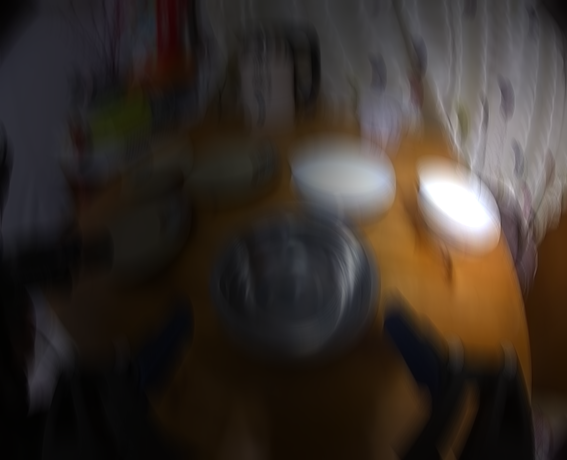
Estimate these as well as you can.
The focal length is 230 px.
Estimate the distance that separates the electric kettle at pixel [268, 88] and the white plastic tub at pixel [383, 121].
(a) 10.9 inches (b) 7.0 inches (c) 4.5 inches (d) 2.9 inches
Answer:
a
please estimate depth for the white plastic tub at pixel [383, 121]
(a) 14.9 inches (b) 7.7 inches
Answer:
a
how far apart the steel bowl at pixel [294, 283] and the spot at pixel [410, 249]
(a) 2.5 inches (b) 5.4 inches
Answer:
b
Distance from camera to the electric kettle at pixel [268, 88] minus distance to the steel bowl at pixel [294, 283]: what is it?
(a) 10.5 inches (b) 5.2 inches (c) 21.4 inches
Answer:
a
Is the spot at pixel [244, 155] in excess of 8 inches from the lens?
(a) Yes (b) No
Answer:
a
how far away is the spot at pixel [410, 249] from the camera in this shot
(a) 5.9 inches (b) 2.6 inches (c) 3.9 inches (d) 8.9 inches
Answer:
d
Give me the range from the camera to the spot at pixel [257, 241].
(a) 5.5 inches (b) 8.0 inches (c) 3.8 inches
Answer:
b
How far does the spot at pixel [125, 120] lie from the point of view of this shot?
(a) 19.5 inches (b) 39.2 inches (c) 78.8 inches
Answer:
a
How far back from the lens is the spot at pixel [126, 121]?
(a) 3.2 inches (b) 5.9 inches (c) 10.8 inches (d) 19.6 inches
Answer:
d
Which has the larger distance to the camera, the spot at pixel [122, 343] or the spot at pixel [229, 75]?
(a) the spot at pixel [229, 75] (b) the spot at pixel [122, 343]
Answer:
a
